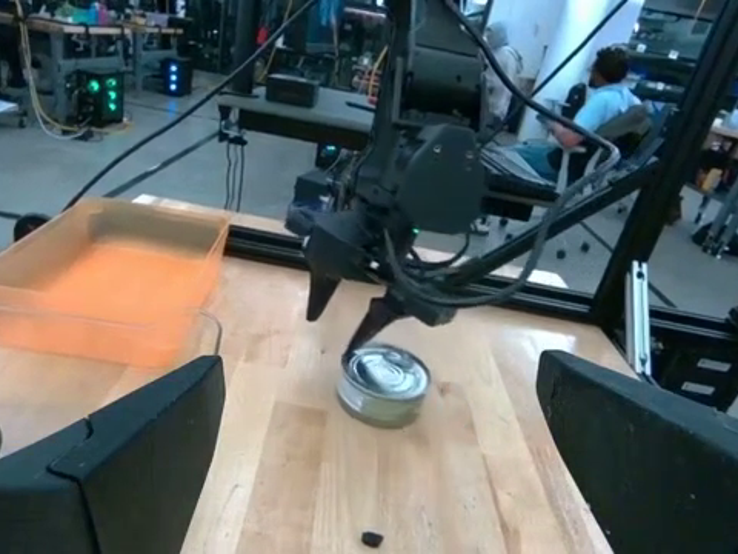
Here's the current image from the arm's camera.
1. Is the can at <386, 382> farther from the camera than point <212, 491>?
yes
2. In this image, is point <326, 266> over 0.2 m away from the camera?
yes
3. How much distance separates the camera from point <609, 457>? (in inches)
The camera is 3.4 in from point <609, 457>.
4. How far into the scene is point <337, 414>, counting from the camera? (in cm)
The camera is 45.0 cm from point <337, 414>.
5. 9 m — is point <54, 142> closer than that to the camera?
yes
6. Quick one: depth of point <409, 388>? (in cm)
Looks like 45.7 cm.
